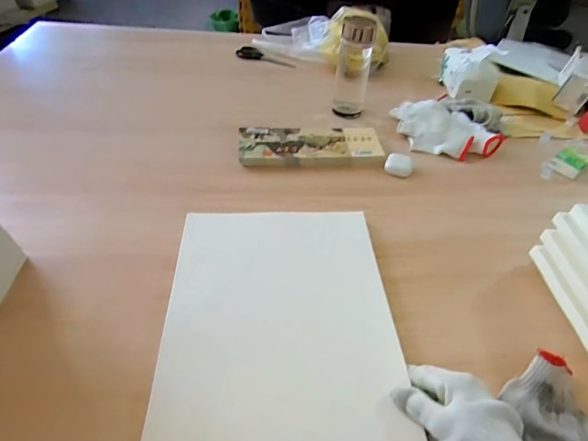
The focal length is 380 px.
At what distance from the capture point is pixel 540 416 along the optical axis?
0.375m

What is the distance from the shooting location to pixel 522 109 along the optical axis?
86.8cm

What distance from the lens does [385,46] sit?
3.074 feet

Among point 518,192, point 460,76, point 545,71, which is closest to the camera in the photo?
point 518,192

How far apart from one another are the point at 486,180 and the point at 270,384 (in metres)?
0.522

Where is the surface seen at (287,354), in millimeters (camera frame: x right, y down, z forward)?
(-6, 150, 428)

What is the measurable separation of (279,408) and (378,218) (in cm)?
32.8

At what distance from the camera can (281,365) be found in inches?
16.60

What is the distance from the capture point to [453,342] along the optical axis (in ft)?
1.478

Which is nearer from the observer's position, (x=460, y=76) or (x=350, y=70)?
(x=350, y=70)

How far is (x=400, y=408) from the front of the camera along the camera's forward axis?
0.371 metres

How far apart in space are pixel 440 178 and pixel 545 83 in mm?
515

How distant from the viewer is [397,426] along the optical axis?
1.189 feet

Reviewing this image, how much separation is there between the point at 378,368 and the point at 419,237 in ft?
0.797

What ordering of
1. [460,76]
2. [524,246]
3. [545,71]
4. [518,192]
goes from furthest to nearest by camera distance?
[545,71], [460,76], [518,192], [524,246]

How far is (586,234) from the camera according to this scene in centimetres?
44.4

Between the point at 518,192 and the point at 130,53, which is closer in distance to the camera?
the point at 518,192

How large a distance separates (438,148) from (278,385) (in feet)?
1.758

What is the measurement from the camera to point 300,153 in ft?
2.217

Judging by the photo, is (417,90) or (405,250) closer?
(405,250)

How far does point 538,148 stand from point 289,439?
2.431 ft

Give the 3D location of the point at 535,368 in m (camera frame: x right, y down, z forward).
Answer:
(0.258, 0.157, 0.388)

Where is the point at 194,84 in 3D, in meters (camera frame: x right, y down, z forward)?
(-0.221, -0.307, 0.880)
